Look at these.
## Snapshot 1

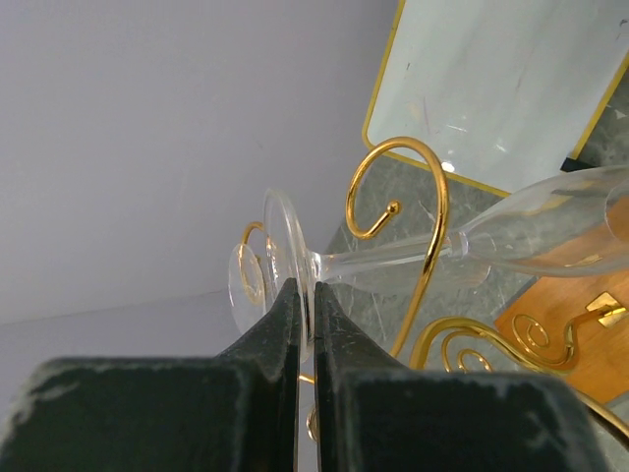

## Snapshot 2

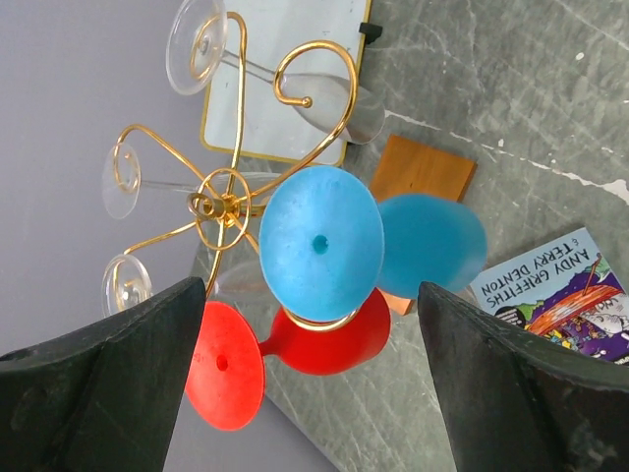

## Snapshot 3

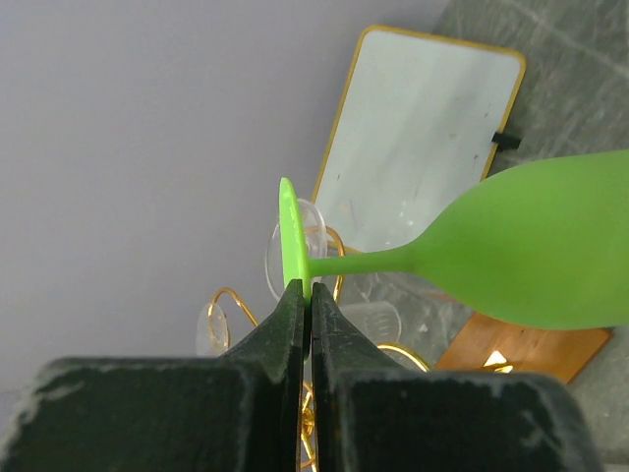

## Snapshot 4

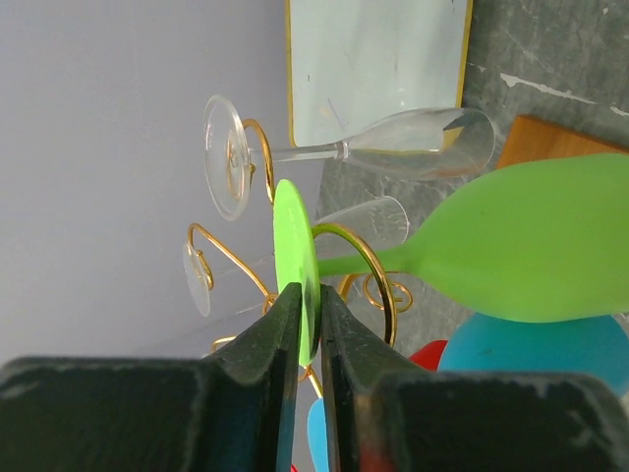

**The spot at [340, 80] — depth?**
465 mm

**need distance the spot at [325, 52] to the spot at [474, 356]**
391 mm

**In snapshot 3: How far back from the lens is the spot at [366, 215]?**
530 mm

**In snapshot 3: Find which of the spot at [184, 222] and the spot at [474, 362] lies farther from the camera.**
the spot at [184, 222]

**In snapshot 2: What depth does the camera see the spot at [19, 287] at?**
565 mm

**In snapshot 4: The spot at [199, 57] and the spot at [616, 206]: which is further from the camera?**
the spot at [199, 57]

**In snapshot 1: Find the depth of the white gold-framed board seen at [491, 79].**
369 mm

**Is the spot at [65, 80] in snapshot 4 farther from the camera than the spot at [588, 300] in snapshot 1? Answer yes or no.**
yes

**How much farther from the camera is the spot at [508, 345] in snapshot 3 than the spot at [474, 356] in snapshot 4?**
240 mm

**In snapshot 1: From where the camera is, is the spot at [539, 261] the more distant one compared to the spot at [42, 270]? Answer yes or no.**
no

